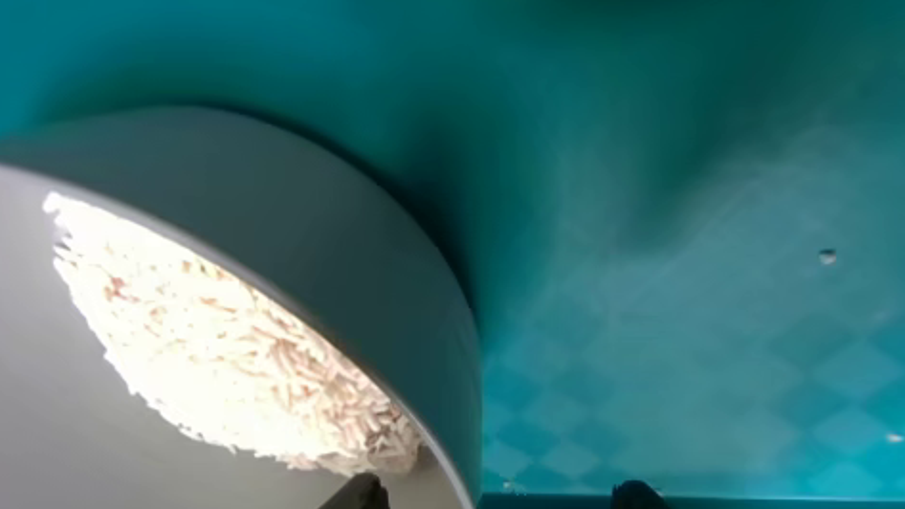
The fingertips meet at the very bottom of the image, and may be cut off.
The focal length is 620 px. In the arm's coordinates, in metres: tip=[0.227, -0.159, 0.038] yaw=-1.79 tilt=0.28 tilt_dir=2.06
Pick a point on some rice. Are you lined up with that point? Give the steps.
Rice: pixel (213, 353)
Going straight down, the gripper lands at: (543, 328)
Gap right in the picture ≈ -0.069 m
Gap up in the picture ≈ -0.007 m
Picture right, in the arm's axes = (cos(yaw), sin(yaw)) = (cos(-1.79), sin(-1.79)) = (-0.217, -0.976)
Picture up, in the arm's axes = (-sin(yaw), cos(yaw)) = (0.976, -0.217)
Move = gap right × picture right + gap up × picture up = -0.069 × (-0.217, -0.976) + (-0.007) × (0.976, -0.217) = (0.008, 0.069) m
Target = tip + move = (0.227, -0.159) + (0.008, 0.069) = (0.235, -0.090) m
Distance to move = √(0.008² + 0.069²) = 0.069 m
Lined up (within 0.02 m)? 0.069 ≥ 0.02, so no
